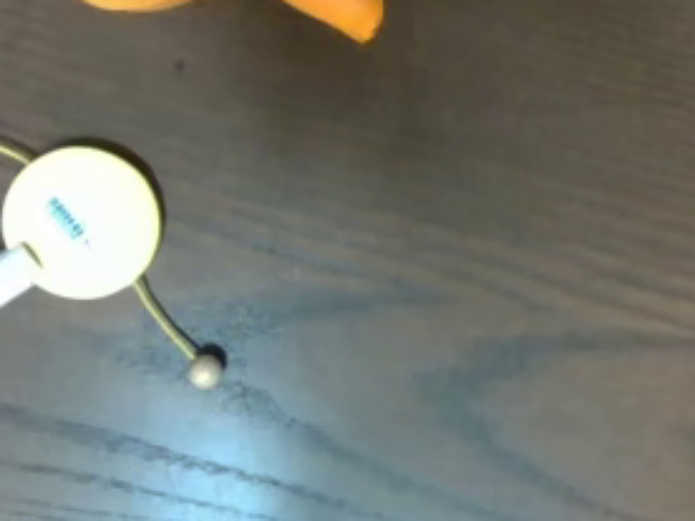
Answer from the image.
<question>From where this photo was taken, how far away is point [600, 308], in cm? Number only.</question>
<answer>30</answer>
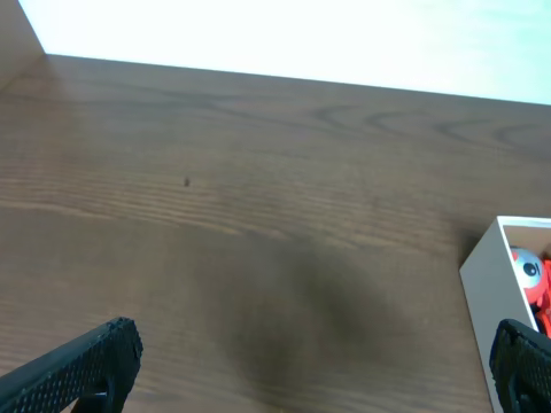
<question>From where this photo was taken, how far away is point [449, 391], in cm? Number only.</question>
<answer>33</answer>
